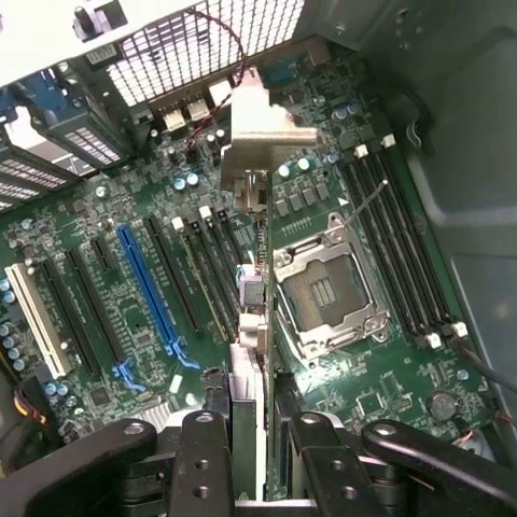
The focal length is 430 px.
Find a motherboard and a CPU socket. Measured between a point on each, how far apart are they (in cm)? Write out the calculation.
Motherboard: at (123, 263), depth ≈ 30.8 cm
CPU socket: at (331, 307), depth ≈ 31.0 cm
Gap in the image plane ≈ 15.5 cm
Depth gap = 31.0 − 30.8 = 0.2 cm
Straight-line distance = √(gap in the image plane² + depth gap²) = √(15.5² + 0.2²) = 15.5 cm
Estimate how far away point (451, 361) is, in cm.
31.6
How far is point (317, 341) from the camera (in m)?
0.310
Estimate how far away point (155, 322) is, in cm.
30.7
